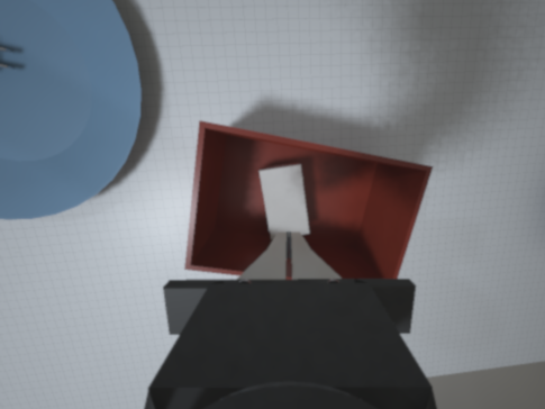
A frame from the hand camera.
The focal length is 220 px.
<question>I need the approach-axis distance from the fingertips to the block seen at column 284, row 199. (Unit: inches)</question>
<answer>Roughly 1.9 in.</answer>
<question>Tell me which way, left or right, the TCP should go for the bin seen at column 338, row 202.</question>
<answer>Right, I think.</answer>
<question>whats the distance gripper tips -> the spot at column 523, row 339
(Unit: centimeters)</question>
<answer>Estimated at 40.9 cm.</answer>
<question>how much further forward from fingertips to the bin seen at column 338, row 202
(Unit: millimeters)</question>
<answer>Around 79 mm forward.</answer>
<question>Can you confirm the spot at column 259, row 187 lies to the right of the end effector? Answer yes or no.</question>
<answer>no</answer>
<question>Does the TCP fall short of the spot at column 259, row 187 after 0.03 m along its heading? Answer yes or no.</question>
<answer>yes</answer>
